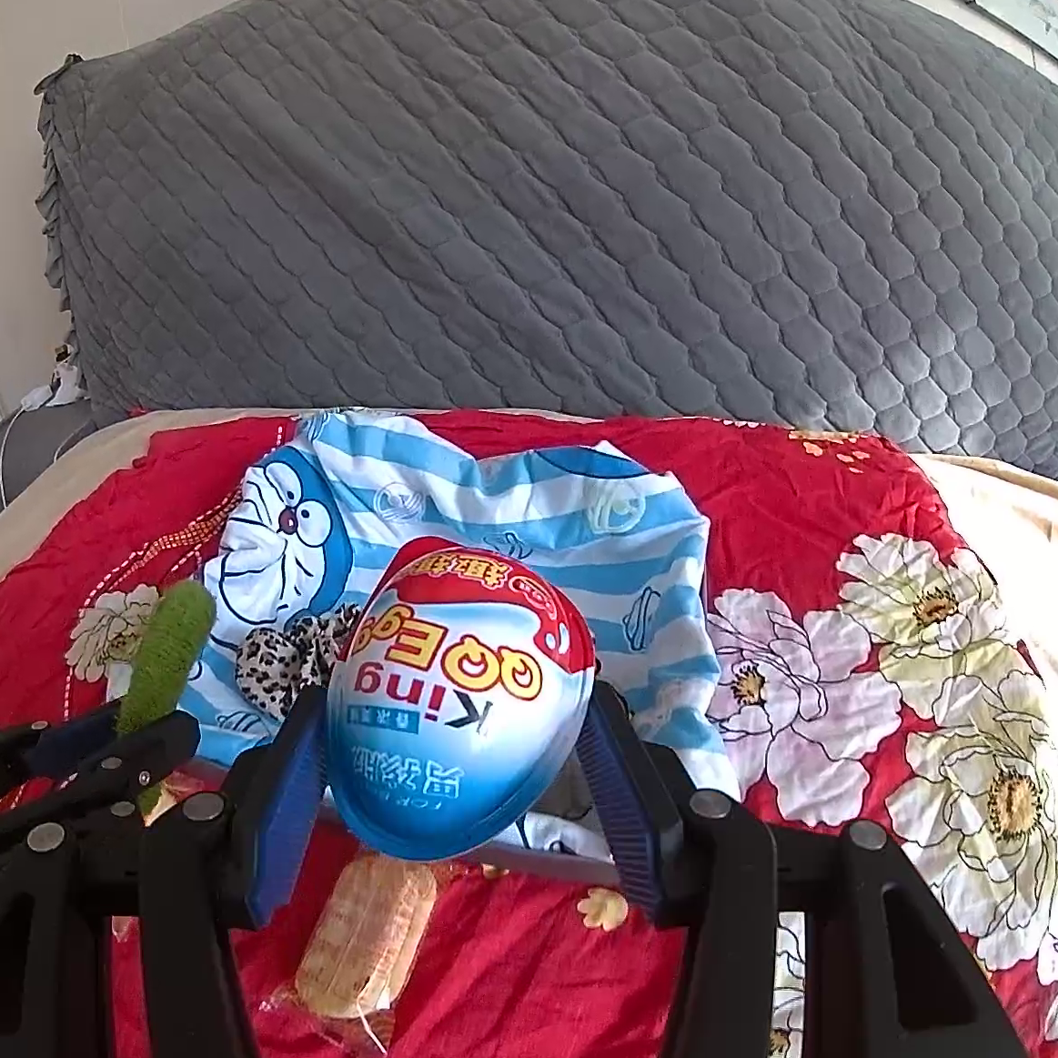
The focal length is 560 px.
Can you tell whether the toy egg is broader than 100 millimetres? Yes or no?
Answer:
No.
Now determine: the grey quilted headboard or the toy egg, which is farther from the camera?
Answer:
The grey quilted headboard sits farther back.
